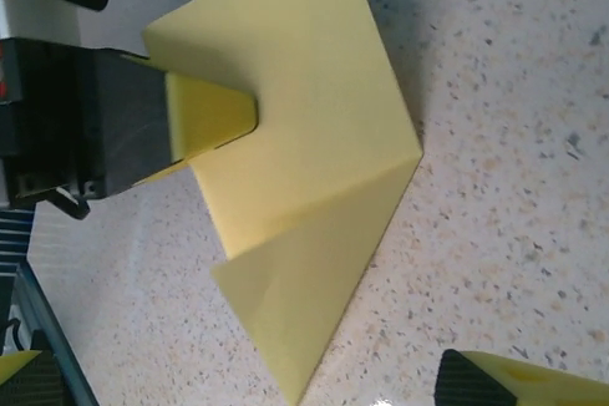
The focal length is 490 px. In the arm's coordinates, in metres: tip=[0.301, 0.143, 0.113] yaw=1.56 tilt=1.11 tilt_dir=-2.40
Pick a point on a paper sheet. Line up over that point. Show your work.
Paper sheet: pixel (326, 140)
Going straight down, the gripper lands at: (522, 351)
Gap right in the image ≈ -0.052 m
Gap up in the image ≈ 0.082 m
Image right, in the arm's axes = (cos(yaw), sin(yaw)) = (cos(1.56), sin(1.56)) = (0.011, 1.000)
Image up, in the arm's axes = (-sin(yaw), cos(yaw)) = (-1.000, 0.011)
Move = gap right * image right + gap up * image up = -0.052 * (0.011, 1.000) + 0.082 * (-1.000, 0.011) = (-0.083, -0.051) m
Target = tip + move = (0.301, 0.143) + (-0.083, -0.051) = (0.218, 0.092) m
Length of the move = sqrt((-0.083)^2 + (-0.051)^2) = 0.097 m
Lined up to begin with (within 0.02 m)? 0.097 >= 0.02, so no
